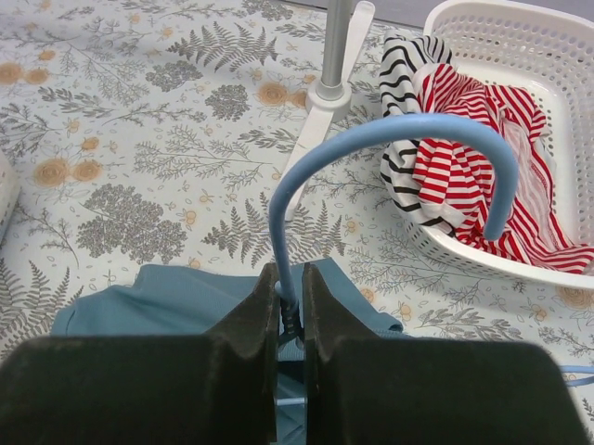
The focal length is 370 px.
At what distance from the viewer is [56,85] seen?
48.0 cm

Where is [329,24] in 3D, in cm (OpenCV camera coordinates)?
(3.3, -20.9, 37.4)

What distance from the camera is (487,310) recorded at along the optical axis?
38.3 centimetres

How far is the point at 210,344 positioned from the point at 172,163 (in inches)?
17.20

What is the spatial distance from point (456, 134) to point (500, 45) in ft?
1.72

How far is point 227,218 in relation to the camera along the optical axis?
0.41m

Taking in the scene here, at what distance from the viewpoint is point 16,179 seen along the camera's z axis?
1.305 feet

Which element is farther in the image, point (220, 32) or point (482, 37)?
point (220, 32)

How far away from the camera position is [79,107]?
0.47 meters

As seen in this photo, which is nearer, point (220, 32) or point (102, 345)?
point (102, 345)

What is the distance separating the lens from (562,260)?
1.240 ft

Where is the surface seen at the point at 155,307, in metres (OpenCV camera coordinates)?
(-0.130, 0.074, 0.333)

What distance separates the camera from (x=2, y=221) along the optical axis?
1.241ft

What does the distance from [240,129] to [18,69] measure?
32.0 centimetres

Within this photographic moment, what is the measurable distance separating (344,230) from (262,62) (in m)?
0.27

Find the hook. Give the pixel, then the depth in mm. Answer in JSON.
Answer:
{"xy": [400, 129], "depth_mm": 75}

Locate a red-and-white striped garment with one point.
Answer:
[472, 157]

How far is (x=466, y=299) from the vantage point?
387 millimetres

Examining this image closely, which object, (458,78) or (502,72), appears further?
(502,72)
